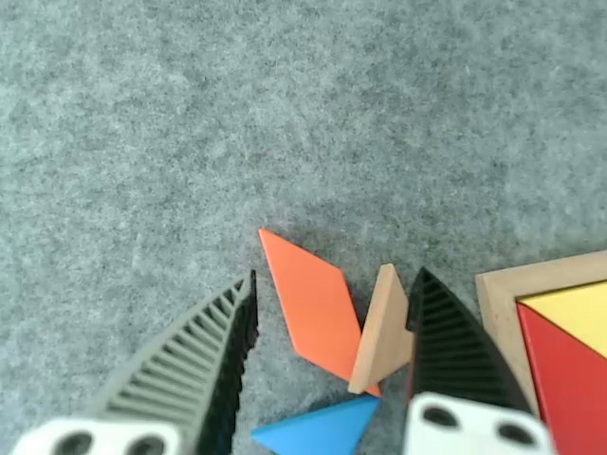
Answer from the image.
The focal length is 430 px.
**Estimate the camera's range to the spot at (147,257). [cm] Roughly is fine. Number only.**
17

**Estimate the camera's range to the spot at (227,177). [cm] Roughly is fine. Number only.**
17

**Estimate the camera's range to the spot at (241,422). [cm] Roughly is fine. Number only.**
16

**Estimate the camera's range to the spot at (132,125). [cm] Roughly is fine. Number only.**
17

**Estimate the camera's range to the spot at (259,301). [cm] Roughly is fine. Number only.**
16

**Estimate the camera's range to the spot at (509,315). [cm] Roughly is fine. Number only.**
16

